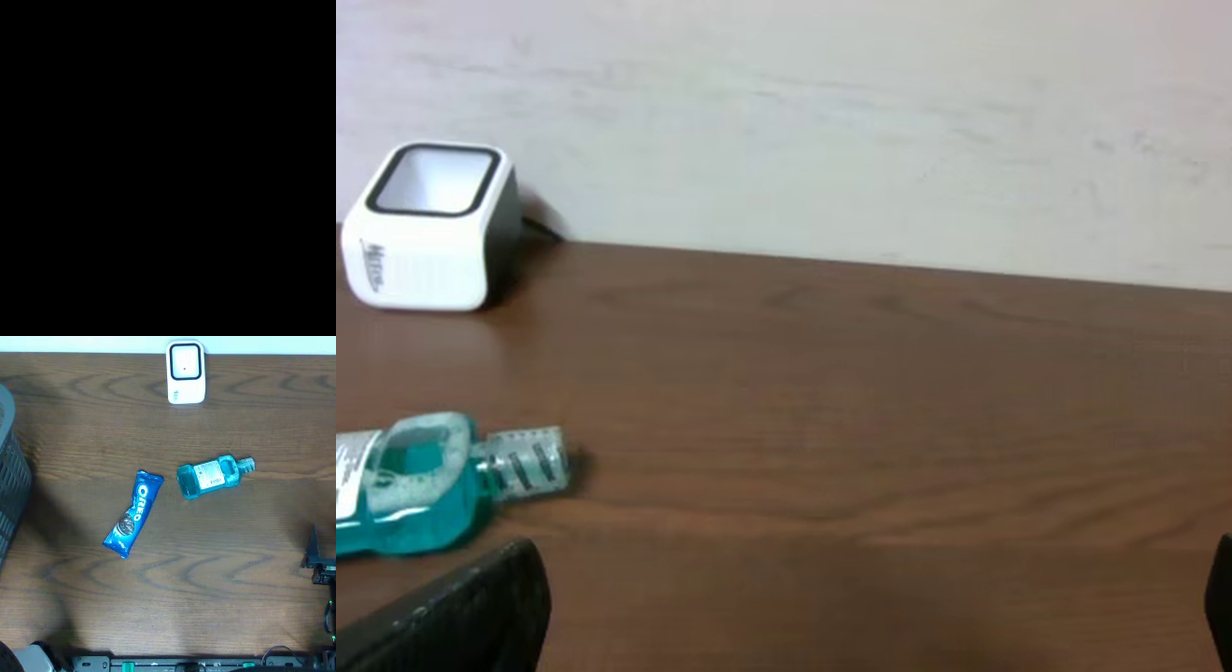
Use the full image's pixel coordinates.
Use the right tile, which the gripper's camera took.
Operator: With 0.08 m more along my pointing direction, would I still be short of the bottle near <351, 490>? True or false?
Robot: True.
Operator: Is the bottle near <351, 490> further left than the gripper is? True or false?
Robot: True.
